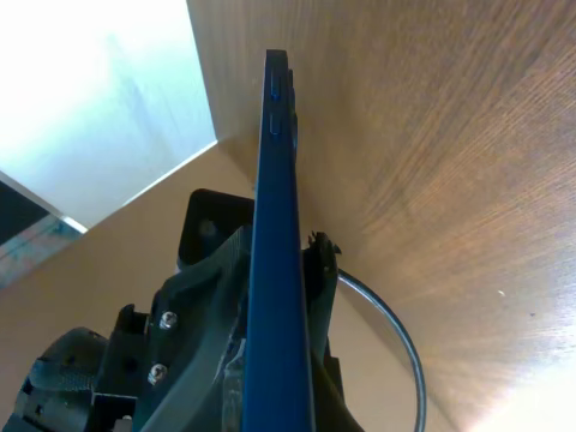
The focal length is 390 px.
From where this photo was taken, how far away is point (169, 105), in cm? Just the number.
71.7

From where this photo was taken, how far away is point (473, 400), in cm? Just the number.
58.2

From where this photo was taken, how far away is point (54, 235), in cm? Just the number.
86.7

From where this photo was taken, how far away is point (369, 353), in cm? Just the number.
76.8

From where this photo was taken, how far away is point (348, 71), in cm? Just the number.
35.0

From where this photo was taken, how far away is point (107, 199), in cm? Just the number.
82.6

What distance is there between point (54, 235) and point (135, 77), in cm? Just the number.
46.6

